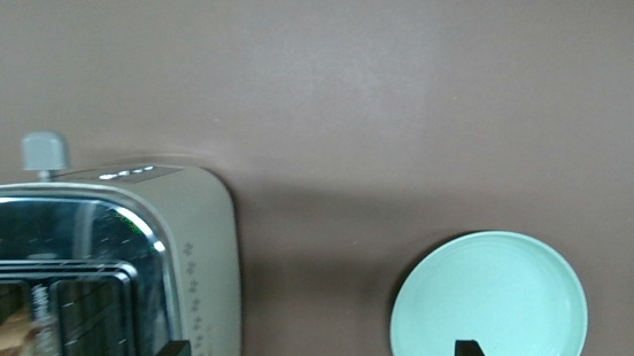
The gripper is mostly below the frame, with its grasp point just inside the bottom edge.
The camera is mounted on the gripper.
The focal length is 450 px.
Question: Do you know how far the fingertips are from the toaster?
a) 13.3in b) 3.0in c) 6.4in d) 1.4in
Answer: c

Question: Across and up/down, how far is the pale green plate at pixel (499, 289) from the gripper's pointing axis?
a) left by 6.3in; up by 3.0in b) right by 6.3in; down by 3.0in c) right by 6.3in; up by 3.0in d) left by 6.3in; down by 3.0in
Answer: b

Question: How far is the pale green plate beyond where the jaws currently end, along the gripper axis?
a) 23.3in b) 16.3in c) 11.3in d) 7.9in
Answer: c

